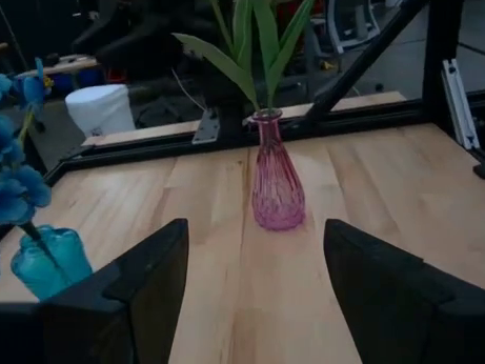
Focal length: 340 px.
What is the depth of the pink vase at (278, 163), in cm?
41.4
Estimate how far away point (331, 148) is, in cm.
58.3
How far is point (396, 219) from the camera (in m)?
0.404
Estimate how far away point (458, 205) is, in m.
0.404
